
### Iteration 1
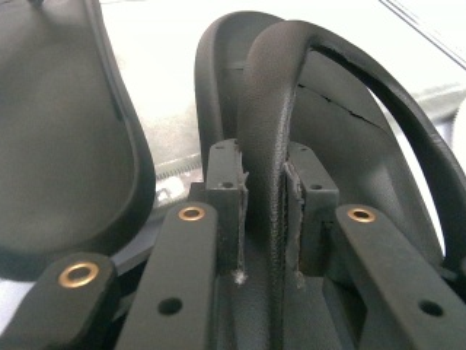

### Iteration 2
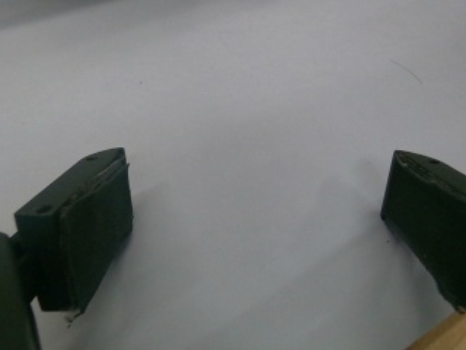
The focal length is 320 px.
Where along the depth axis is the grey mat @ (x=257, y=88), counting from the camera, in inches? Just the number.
5.4

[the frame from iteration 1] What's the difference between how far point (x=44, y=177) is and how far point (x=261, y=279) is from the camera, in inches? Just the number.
2.3

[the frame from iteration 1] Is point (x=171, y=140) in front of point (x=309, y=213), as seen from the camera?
nope

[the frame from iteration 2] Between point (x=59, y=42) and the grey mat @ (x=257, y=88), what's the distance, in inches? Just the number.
4.0

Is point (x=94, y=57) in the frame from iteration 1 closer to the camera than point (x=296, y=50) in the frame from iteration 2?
nope

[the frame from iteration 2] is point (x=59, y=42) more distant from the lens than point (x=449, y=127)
yep

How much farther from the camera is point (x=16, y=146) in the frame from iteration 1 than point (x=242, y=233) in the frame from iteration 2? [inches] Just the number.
2.1

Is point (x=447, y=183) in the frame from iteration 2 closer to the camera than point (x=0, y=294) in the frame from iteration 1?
yep

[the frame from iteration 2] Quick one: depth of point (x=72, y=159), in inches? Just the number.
4.6

